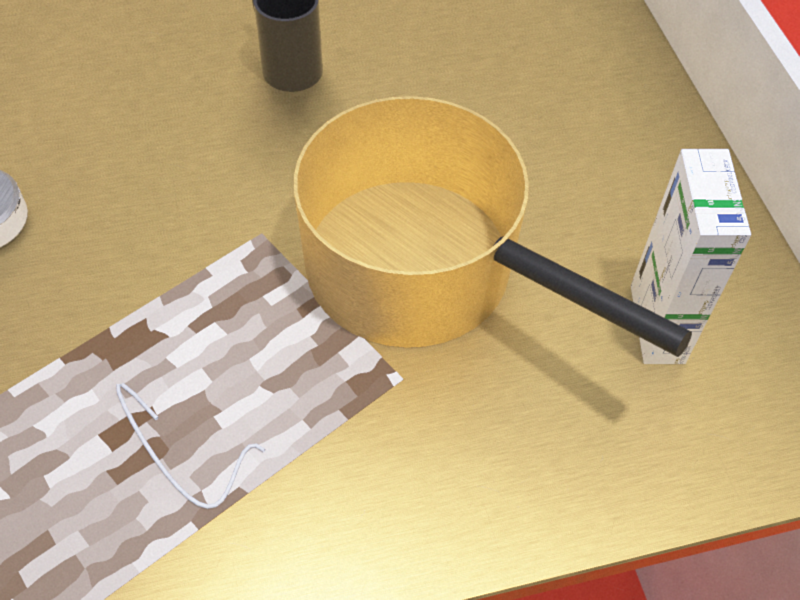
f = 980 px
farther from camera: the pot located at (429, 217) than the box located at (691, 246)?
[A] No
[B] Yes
[B]
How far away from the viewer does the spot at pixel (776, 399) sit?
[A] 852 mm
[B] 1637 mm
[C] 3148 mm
[A]
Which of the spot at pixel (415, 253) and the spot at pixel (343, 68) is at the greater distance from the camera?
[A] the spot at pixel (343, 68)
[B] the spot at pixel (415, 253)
[A]
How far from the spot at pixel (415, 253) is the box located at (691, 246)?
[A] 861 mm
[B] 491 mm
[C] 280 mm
[C]
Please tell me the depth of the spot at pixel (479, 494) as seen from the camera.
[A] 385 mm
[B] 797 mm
[B]
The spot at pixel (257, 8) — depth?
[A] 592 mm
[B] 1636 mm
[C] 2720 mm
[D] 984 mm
[D]
